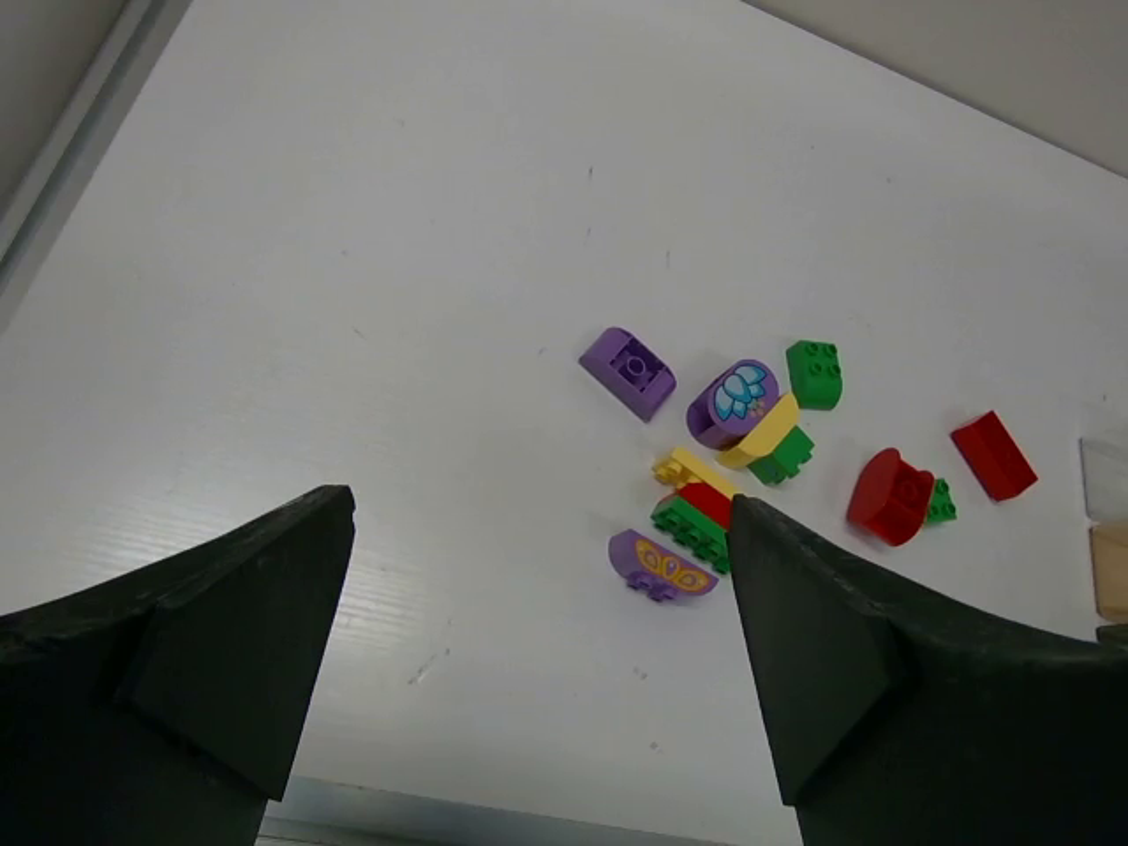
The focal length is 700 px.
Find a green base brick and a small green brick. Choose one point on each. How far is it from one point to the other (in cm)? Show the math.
Green base brick: pixel (788, 457), depth ~ 45.7 cm
Small green brick: pixel (813, 360), depth ~ 50.6 cm
Offset in the image plane ~ 7.7 cm
Depth offset = 50.6 - 45.7 = 4.9 cm
Total distance = sqrt(offset in the image plane**2 + depth offset**2) = sqrt(7.7**2 + 4.9**2) = 9.1 cm
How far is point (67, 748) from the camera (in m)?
0.066
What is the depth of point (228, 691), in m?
0.096
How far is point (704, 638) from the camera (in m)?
0.431
